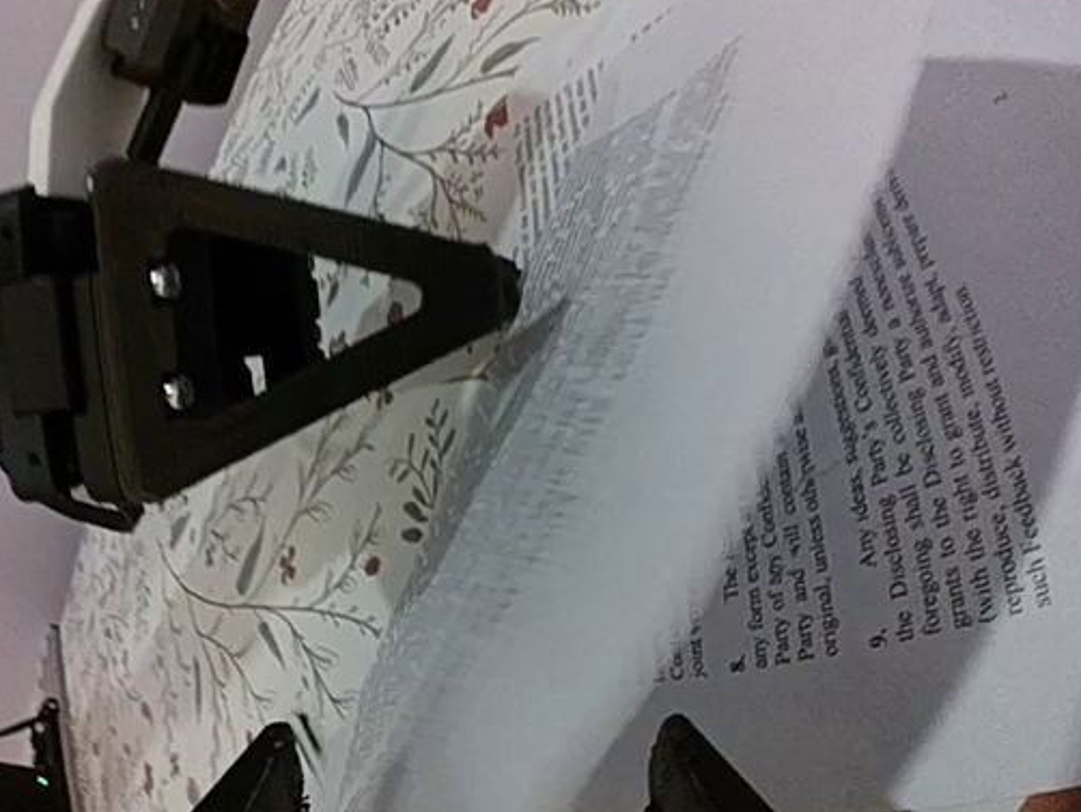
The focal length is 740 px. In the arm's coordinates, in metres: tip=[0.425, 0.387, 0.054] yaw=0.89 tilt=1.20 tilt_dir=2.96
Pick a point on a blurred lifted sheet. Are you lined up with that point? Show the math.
Blurred lifted sheet: pixel (636, 403)
Going straight down, the gripper lands at: (664, 747)
Gap right in the image ~ 0.002 m
Gap up in the image ~ 0.069 m
Image right, in the arm's axes = (cos(yaw), sin(yaw)) = (cos(0.89), sin(0.89)) = (0.629, 0.777)
Image up, in the arm's axes = (-sin(yaw), cos(yaw)) = (-0.777, 0.629)
Move = gap right * image right + gap up * image up = 0.002 * (0.629, 0.777) + 0.069 * (-0.777, 0.629) = (-0.052, 0.045) m
New position = tip + move = (0.425, 0.387) + (-0.052, 0.045) = (0.373, 0.432) m
Length of the move = sqrt((-0.052)**2 + 0.045**2) = 0.069 m
Lined up (within 0.02 m)? 0.069 >= 0.02, so no
